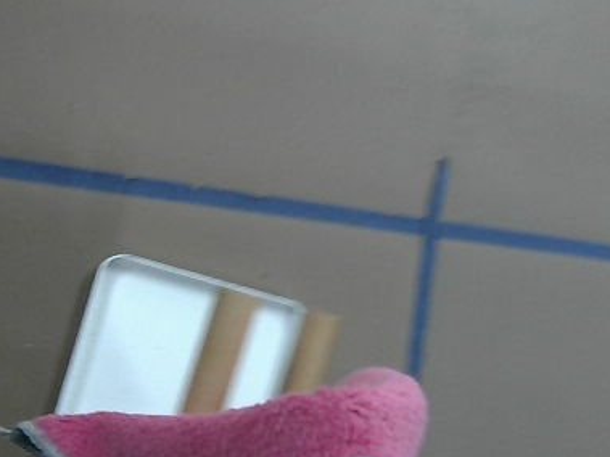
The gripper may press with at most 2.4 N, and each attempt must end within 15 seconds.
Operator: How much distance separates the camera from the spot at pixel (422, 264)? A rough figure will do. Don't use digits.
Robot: Forty-one centimetres.
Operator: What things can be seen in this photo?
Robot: There is a pink cloth-like item, a white tray-like object with two wooden strips, and blue tape on a grey-brown surface.
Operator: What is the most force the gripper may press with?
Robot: The gripper may press with at most 2.4 N.
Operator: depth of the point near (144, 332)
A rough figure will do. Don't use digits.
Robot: Thirty-six centimetres.
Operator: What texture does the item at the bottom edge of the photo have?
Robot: It looks soft and fuzzy.
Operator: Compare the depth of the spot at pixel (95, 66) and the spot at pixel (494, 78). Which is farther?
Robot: The spot at pixel (494, 78).
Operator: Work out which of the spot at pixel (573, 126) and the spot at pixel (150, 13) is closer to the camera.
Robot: The spot at pixel (150, 13).
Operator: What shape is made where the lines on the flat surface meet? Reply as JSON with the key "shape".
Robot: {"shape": "cross"}
